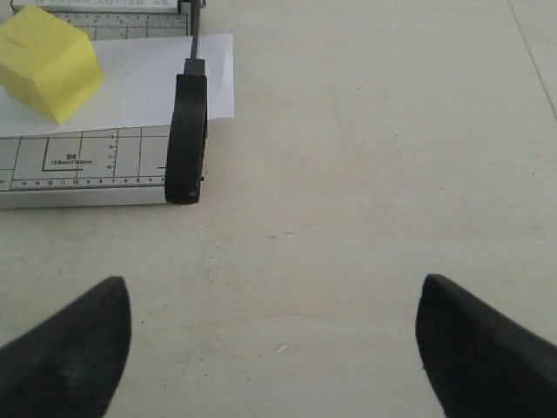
Query: If I jog the gripper right, will it be heading away from the paper seen at (x=134, y=96)?
Result: yes
Query: Which side of the yellow cube seen at (x=50, y=71) is the paper seen at (x=134, y=96) on in the image, left or right?
Result: right
Query: Hey, if I want the gripper to keep clear of the yellow cube seen at (x=50, y=71), should it head down or up in the picture?
Result: down
Query: The gripper should line up with the paper seen at (x=134, y=96). Does that mean moving down or up in the image?
Result: up
